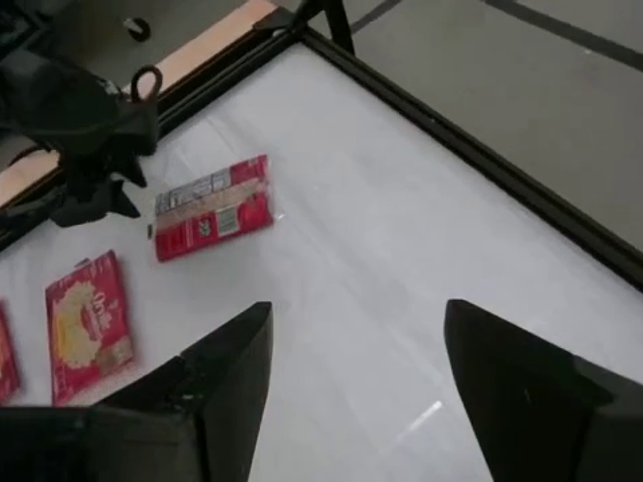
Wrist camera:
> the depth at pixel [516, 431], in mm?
about 75 mm
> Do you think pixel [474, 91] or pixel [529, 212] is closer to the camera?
pixel [529, 212]
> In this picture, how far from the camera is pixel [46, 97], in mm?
about 336 mm
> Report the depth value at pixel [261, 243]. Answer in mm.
about 507 mm
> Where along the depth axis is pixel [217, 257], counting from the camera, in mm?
about 513 mm
